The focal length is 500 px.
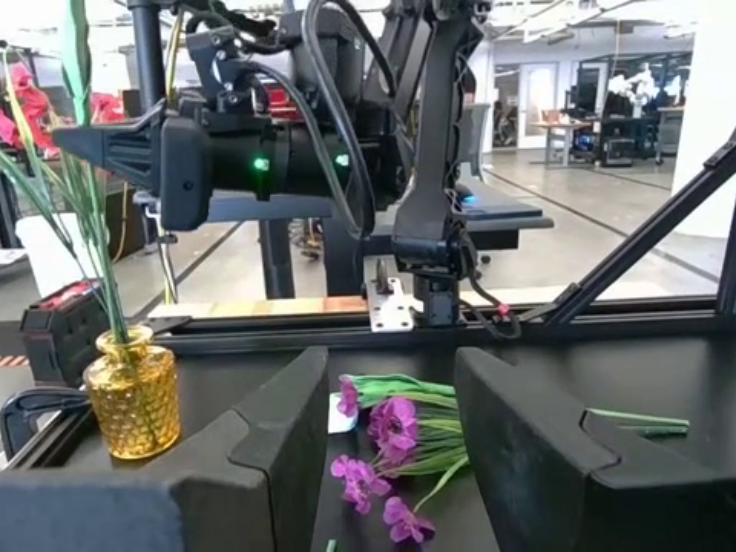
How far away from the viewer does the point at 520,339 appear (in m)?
0.600

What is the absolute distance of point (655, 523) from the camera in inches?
1.89

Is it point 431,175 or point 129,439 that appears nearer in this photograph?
point 129,439

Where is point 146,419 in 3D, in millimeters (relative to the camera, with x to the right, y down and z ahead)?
(-184, 119, 403)

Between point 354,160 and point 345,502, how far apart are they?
0.815ft

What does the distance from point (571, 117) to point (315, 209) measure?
183.96 inches

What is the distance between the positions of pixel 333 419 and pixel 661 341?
1.337 feet

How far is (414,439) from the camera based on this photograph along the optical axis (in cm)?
32.1

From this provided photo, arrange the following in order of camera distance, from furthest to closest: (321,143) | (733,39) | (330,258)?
(733,39) → (330,258) → (321,143)

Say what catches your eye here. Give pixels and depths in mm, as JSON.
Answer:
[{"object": "amber vase", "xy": [132, 402], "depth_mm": 392}]

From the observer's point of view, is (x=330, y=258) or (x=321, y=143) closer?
(x=321, y=143)

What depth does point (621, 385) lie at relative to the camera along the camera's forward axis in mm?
500

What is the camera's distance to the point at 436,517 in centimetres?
34.4

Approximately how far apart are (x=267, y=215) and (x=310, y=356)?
840 mm

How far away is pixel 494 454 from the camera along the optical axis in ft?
0.278

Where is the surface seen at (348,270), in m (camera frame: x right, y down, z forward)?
(-0.039, -0.010, 0.976)

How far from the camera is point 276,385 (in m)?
0.083

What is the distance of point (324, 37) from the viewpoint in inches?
13.75
